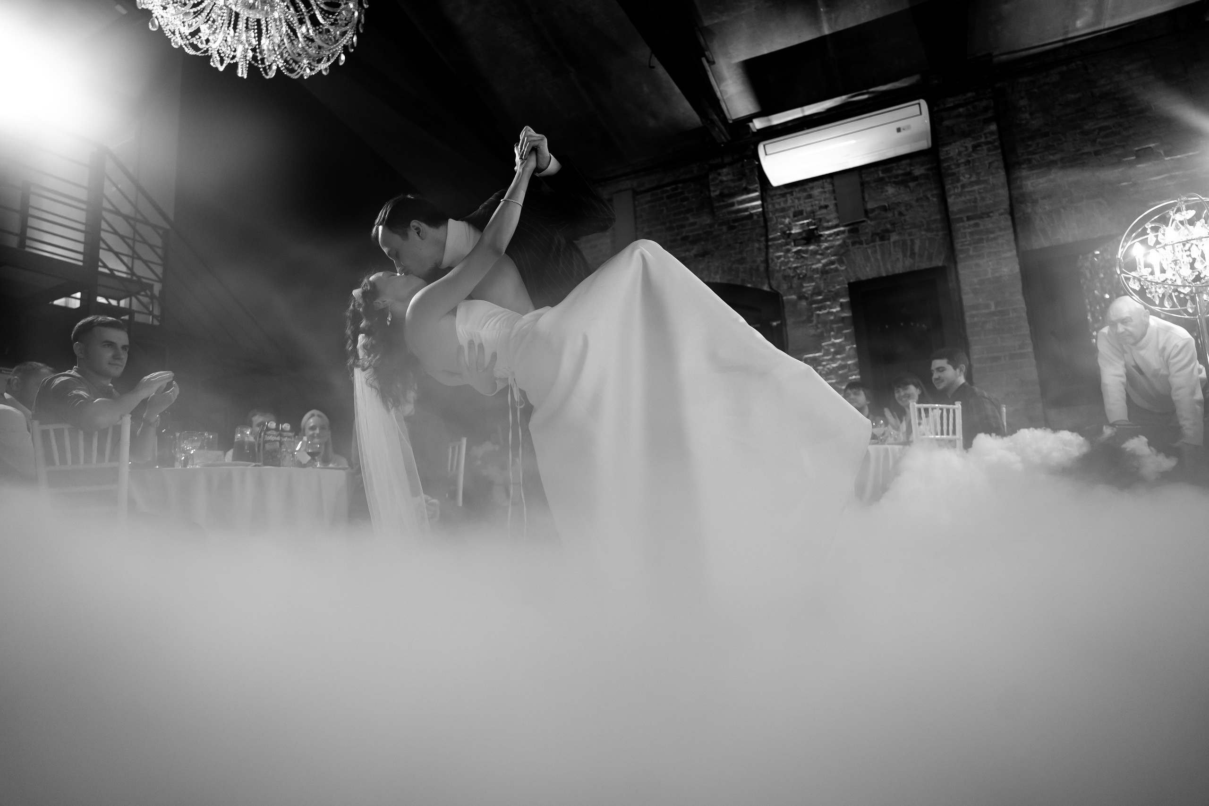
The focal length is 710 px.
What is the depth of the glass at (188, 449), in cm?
340.0
